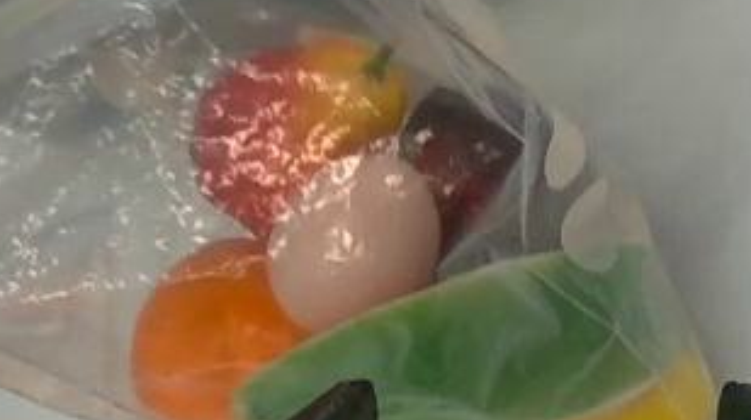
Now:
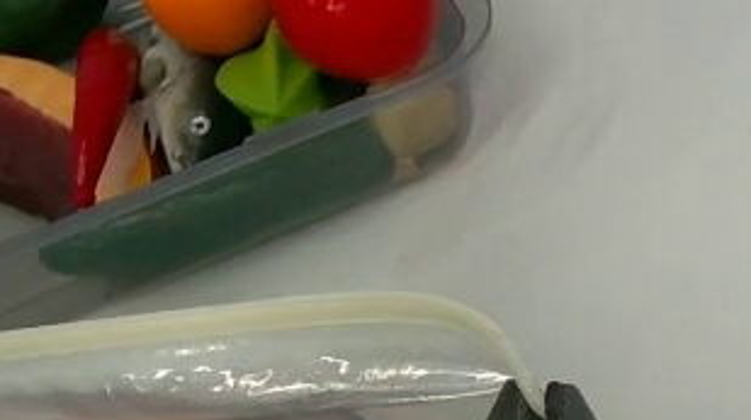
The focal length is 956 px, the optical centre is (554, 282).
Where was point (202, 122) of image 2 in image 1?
out of view
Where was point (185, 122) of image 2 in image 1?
out of view
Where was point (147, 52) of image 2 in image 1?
out of view
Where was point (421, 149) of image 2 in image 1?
out of view
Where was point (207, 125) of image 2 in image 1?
out of view
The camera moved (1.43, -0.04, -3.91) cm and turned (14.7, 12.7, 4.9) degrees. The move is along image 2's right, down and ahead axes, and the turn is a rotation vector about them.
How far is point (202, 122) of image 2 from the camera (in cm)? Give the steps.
In image 1: out of view, so can't triangulate
Depth ≈ 48.9 cm
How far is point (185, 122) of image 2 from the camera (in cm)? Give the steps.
In image 1: out of view, so can't triangulate
Depth ≈ 48.9 cm
